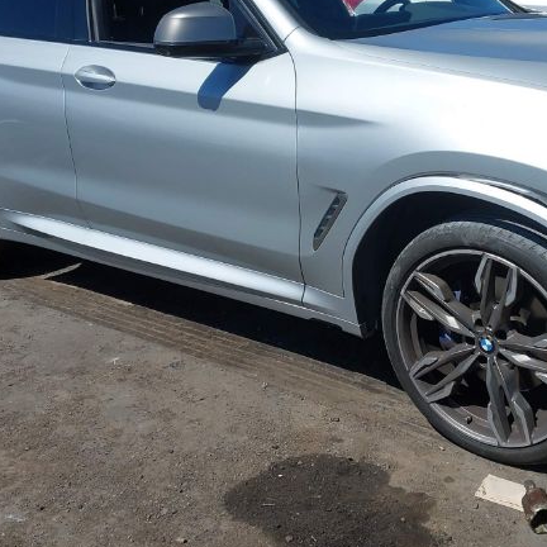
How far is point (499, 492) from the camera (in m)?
2.709
